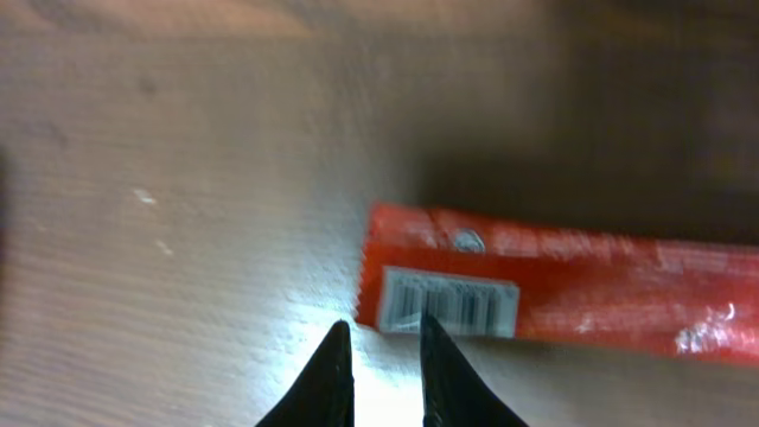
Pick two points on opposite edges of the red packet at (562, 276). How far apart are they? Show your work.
Real size ≈ 2.7 cm
Opposite edges: (557, 341), (567, 230)
Size in the image = √((567 - 557)² + (341 - 230)²) = 111 px
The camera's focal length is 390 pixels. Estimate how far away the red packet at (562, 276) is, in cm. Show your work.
Distance = focal length · real size / size in the image = 390 · 2.7 / 111 = 9.5 cm
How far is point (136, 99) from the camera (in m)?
0.123
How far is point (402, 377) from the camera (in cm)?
11.1
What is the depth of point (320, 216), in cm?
11.3
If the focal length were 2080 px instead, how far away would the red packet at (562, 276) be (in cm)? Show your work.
Distance = focal length · real size / size in the image = 2080 · 2.7 / 111 = 50.6 cm
